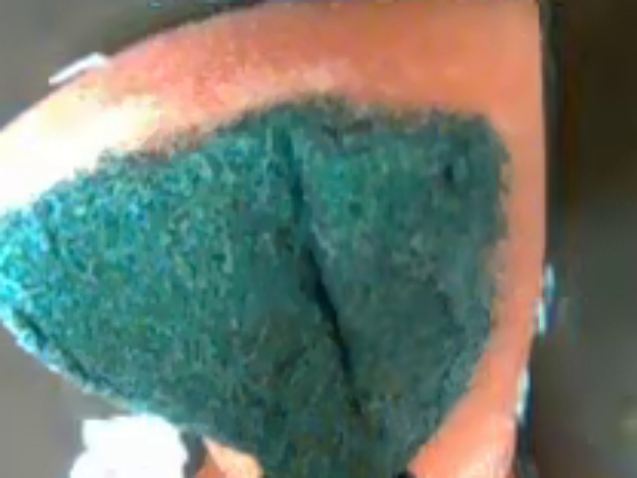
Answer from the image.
Which is the far one, the spot at 96,203 or the spot at 558,366?
The spot at 558,366.
is the orange sponge at 286,268 closer than 3.9 centimetres to the camera
(yes/no)
No.
the camera and the spot at 623,231 less than 20 centimetres apart? (yes/no)
Yes.
How far are the spot at 623,231 and the orange sponge at 286,268 from each other?
3.8 centimetres.
